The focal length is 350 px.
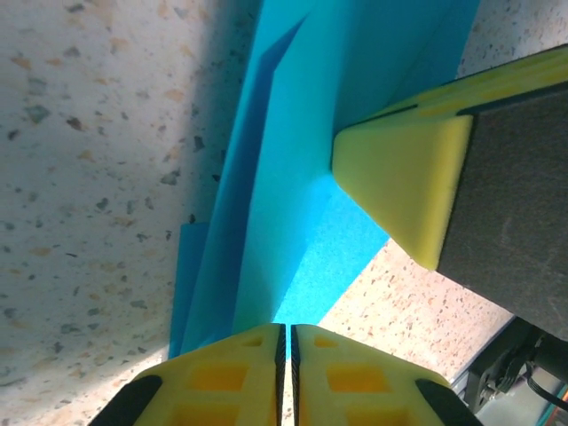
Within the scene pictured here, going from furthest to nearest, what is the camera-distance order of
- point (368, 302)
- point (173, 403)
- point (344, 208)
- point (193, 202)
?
1. point (368, 302)
2. point (344, 208)
3. point (193, 202)
4. point (173, 403)

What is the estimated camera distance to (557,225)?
0.215ft

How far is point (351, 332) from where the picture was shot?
0.480 ft

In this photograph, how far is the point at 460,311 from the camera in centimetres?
21.1

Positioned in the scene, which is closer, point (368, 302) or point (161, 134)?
point (161, 134)

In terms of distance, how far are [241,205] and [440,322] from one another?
0.166 metres

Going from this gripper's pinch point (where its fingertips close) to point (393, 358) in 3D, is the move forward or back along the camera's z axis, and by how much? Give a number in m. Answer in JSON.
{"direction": "back", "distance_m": 0.023}

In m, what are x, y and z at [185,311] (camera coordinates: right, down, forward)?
(-0.026, 0.026, 0.092)

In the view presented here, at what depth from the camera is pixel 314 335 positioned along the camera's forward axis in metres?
0.080

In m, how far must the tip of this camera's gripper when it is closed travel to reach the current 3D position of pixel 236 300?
0.018

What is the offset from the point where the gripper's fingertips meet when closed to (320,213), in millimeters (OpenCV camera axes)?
(10, -34, 11)

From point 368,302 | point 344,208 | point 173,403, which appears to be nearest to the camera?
point 173,403

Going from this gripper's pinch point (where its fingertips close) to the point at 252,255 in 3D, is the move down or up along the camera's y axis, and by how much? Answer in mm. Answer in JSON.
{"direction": "up", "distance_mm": 23}

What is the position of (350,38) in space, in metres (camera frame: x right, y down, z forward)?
(0.017, -0.044, 0.087)

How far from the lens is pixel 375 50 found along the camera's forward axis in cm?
9.4

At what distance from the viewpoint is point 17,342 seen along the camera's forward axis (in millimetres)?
71

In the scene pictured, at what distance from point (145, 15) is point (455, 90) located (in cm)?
7.4

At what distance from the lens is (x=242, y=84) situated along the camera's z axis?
7.6cm

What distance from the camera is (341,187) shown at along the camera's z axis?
3.85 inches

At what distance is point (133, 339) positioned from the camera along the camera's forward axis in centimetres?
8.7

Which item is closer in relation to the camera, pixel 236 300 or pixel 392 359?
pixel 392 359

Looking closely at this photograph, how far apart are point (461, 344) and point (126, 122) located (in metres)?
0.253

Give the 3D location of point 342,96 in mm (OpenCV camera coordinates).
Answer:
(16, -31, 92)

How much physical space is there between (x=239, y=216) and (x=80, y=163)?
3.6 cm

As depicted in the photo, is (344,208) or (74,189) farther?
(344,208)
